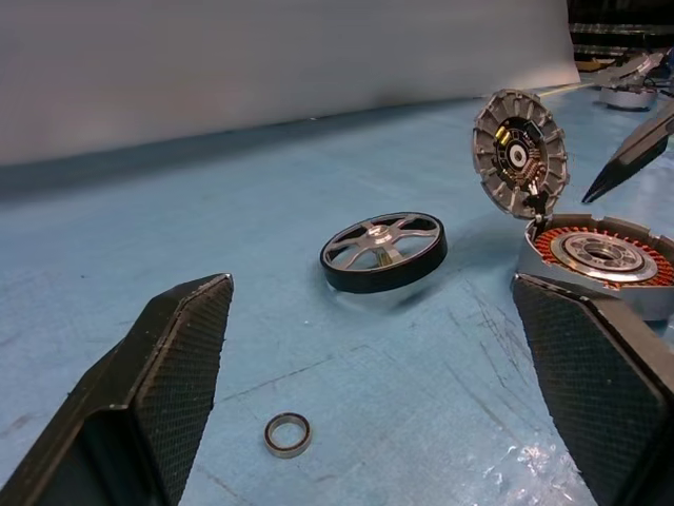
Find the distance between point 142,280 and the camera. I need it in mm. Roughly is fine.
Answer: 285
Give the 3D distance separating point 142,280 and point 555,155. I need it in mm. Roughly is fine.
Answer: 304
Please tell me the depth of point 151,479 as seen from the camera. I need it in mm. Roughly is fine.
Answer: 65
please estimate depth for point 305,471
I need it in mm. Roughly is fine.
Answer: 164
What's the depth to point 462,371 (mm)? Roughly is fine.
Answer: 210
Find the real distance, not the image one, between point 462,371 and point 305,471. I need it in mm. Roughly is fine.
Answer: 94
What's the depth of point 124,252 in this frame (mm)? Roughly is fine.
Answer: 320
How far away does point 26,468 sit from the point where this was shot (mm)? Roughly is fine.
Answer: 53
